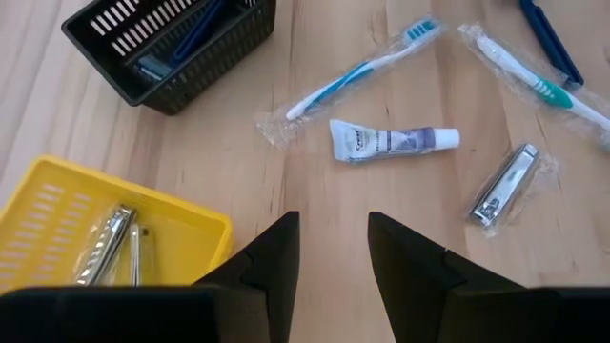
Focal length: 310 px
gripper has to go right for the black bin at (124, 31)? Write 1 for yes and 0 for no.
0
The white toothpaste tube at (363, 144): nearer than 200 millimetres to the end effector's fingertips? Write 1 for yes and 0 for no.
1
gripper has to go left to reach the blue toothbrush at (426, 29)? Write 1 for yes and 0 for no.
0
Is the target, the yellow bin at (67, 194), left or right of where the fingers are?
Left.
